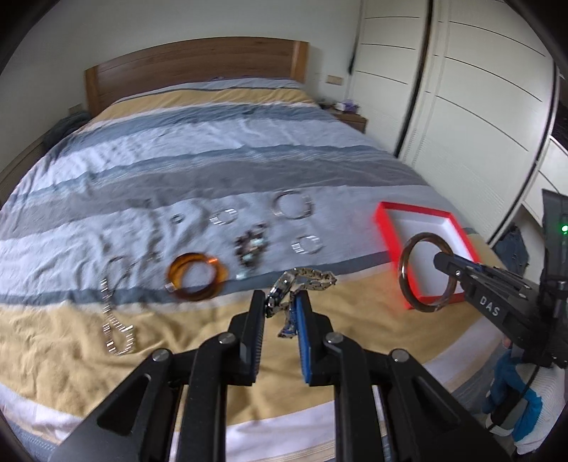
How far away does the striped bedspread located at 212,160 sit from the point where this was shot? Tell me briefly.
Approximately 51.1 cm.
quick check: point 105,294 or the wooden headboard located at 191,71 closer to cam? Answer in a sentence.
The closer one is point 105,294.
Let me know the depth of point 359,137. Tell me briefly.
Roughly 77.5 cm from the viewpoint.
